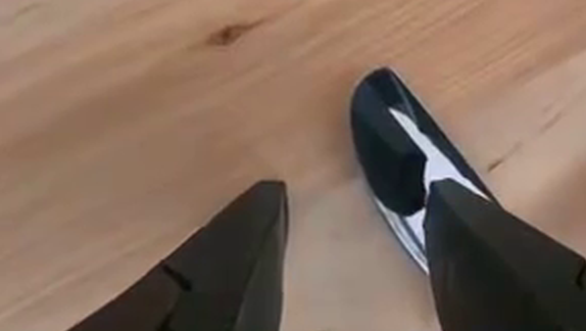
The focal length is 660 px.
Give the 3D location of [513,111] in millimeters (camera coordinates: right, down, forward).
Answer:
(42, -10, 126)

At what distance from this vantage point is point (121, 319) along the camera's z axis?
6.5 centimetres

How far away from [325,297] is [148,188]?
4.1 cm

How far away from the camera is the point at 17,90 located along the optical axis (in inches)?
3.93

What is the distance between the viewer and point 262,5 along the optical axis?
10.5 centimetres

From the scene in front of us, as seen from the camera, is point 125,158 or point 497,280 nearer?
point 497,280

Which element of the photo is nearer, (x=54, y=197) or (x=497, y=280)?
(x=497, y=280)

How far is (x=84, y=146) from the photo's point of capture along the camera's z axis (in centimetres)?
10.6

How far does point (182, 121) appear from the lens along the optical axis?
109mm

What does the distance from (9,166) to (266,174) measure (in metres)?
0.041

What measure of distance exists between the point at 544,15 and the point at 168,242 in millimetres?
79

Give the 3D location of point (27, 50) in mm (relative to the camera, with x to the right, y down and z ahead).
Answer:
(-39, -17, 98)

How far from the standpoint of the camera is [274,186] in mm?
102

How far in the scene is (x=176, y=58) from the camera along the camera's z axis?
0.343ft

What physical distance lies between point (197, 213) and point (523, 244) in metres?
0.057

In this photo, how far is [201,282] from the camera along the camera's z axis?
0.072 meters

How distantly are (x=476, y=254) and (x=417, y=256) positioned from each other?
1.72 inches

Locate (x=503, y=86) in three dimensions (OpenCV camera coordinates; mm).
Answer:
(39, -15, 123)

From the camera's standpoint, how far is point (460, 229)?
8.7cm

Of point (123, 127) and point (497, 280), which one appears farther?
point (123, 127)

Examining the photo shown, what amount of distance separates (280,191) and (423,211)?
30 mm
